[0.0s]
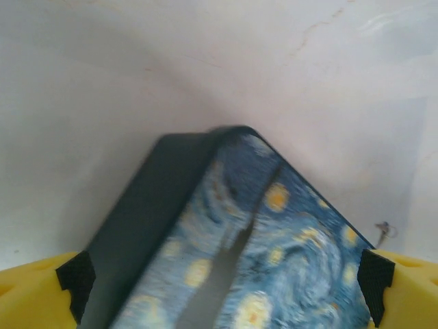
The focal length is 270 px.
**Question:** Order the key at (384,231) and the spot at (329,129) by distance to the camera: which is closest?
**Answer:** the spot at (329,129)

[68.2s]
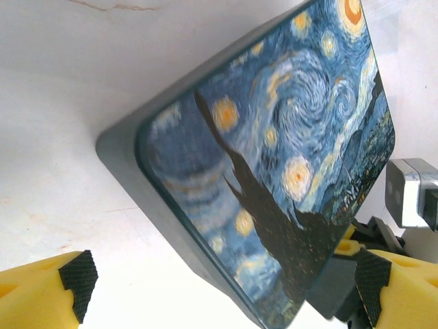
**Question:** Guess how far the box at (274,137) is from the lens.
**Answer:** approximately 127 millimeters

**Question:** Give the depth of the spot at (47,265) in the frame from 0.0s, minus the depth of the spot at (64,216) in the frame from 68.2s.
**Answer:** -63 millimeters

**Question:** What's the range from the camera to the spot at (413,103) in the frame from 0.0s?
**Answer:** approximately 356 millimeters

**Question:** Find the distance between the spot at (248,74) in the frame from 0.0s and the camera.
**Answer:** approximately 200 millimeters

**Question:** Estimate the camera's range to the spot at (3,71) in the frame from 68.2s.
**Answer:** approximately 126 millimeters

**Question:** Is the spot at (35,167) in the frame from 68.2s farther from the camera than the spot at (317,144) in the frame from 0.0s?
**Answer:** nope

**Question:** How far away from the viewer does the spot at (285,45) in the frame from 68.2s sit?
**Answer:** approximately 128 millimeters

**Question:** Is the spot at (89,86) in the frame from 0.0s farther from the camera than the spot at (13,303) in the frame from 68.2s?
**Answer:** yep

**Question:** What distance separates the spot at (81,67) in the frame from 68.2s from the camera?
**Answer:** approximately 145 millimeters

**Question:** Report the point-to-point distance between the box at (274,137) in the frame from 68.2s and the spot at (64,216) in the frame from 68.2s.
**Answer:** approximately 118 millimeters

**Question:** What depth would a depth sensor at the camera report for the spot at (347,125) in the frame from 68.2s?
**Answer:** approximately 164 millimeters

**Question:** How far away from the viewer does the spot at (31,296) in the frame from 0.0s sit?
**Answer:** approximately 66 millimeters

